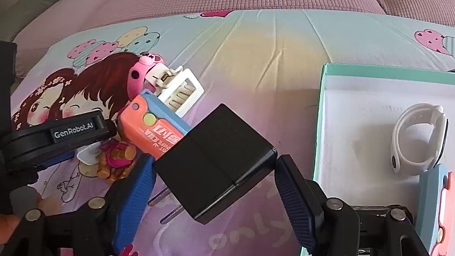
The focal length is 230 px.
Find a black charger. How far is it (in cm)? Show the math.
Location: (214, 162)
Endpoints: (178, 141), (233, 203)
Size in the image = sqrt((233 - 178)^2 + (203 - 141)^2) = 83 px
Physical size ≈ 4.1 cm
Distance = focal length * physical size / size in the image = 230 * 4.1 / 83 = 11.4 cm
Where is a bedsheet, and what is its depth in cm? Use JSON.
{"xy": [246, 64], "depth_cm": 25.2}
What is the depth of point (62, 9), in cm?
81.6
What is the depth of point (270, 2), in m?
0.371
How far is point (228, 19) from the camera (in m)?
0.333
